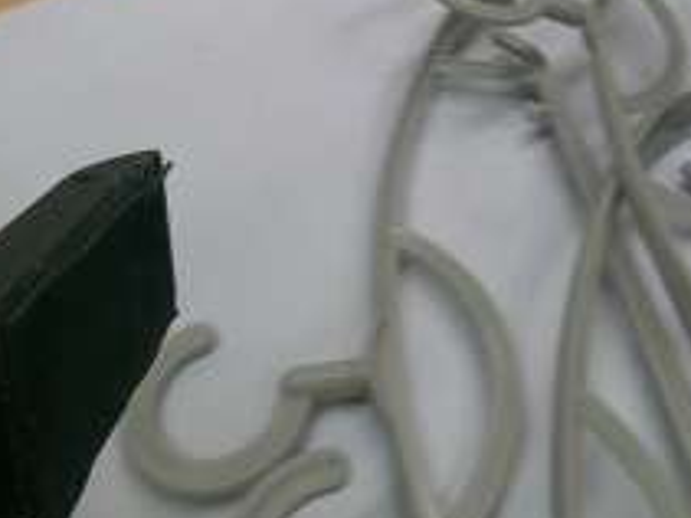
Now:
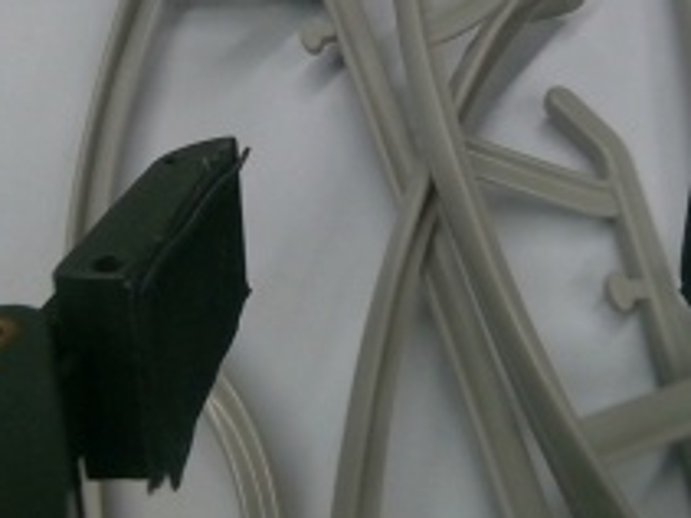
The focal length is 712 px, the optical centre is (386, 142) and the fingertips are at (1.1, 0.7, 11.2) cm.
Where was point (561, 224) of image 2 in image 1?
out of view
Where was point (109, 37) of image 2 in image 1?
[403, 96]
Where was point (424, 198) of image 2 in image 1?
[612, 199]
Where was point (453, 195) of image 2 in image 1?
[640, 194]
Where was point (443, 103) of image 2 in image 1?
[630, 143]
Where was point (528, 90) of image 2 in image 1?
[669, 164]
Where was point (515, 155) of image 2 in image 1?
[669, 191]
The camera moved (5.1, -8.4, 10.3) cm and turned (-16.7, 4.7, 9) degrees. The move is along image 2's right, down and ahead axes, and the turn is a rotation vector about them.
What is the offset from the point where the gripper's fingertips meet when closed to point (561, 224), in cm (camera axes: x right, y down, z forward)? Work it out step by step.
In image 1: out of view, so can't triangulate
Depth: about 19.2 cm
Right of the camera = (x - centre x) * depth / focal length = (561 - 386) * 19.2 / 712 = 4.7 cm
Down from the camera = (y - centre y) * depth / focal length = (224 - 142) * 19.2 / 712 = 2.2 cm
Offset = (right, down, depth) - fingertips = (4.7, 2.2, 19.2) - (1.1, 0.7, 11.2) = (3.6, 1.5, 8.0) cm
Between the fingers? no
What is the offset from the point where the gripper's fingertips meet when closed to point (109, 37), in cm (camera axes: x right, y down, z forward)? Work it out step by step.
In image 1: (403, 96)
Lens distortion: small
Without the rotation = (403, 96) rotated by (16.7, -4.7, -9) degrees = (319, -120)
Disparity in x = 319 - 109 = 210 px
Pixels from centre = 319 - 386 = -67 px
Depth = (focal length * move right - pixels from centre * move ahead) / disparity = (712 * 5.1 - (-67) * 10.3) / 210 = (3631.2 - (-690.1)) / 210 = 4321.3 / 210 = 20.6 cm
Right of the camera = (x - centre x) * depth / focal length = (109 - 386) * 20.6 / 712 = -8.0 cm
Down from the camera = (y - centre y) * depth / focal length = (37 - 142) * 20.6 / 712 = -3.0 cm
Offset = (right, down, depth) - fingertips = (-8.0, -3.0, 20.6) - (1.1, 0.7, 11.2) = (-9.1, -3.7, 9.4) cm
Between the fingers? no
